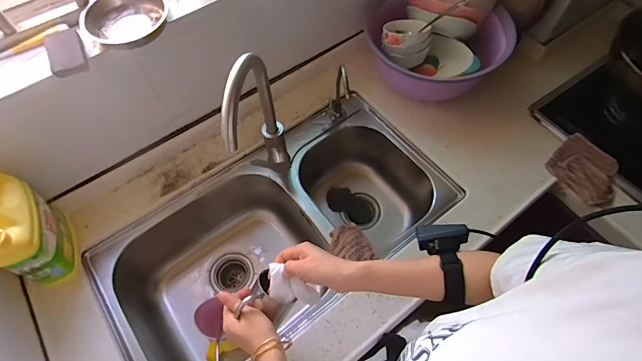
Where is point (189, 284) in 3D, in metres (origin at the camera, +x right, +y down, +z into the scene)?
(-0.319, 0.251, 0.890)

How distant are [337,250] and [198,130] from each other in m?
0.431

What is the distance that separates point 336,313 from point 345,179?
44.6 cm

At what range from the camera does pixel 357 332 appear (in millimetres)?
662

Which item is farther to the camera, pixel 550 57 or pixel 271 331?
pixel 550 57

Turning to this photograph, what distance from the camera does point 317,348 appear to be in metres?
0.649

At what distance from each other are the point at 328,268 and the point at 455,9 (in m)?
0.674

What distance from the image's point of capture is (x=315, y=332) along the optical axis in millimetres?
660

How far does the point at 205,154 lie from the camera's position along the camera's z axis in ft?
2.809

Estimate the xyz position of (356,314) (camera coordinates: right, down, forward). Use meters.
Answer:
(0.066, 0.246, 0.677)

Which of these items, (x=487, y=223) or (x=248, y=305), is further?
(x=487, y=223)

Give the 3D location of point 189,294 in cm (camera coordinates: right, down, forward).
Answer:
(-31.4, 27.3, 88.0)

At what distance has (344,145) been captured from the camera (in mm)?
972

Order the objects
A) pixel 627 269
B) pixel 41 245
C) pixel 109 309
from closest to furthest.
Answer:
pixel 627 269
pixel 41 245
pixel 109 309

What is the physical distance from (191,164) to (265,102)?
0.271 metres

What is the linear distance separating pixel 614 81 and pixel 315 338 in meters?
0.817

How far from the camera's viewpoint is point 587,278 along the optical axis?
0.274 metres

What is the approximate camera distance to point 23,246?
568 millimetres

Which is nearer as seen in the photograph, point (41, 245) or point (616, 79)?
point (41, 245)

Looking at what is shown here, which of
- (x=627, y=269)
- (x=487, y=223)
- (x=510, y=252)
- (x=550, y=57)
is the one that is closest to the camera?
(x=627, y=269)

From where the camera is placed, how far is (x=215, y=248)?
3.121 ft

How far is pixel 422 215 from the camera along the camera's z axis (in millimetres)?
866

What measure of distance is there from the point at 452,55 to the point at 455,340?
2.394 ft
